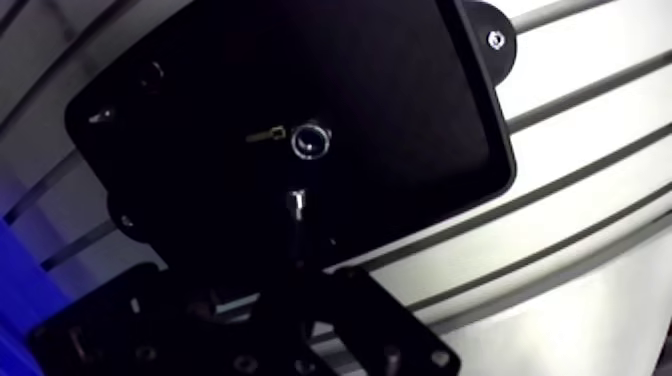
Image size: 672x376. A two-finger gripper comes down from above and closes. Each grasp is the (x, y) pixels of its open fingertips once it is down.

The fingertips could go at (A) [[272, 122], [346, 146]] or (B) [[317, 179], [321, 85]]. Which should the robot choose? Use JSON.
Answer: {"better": "B", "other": "slips"}

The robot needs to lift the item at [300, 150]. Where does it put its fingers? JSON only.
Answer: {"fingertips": [[293, 161], [307, 100]]}

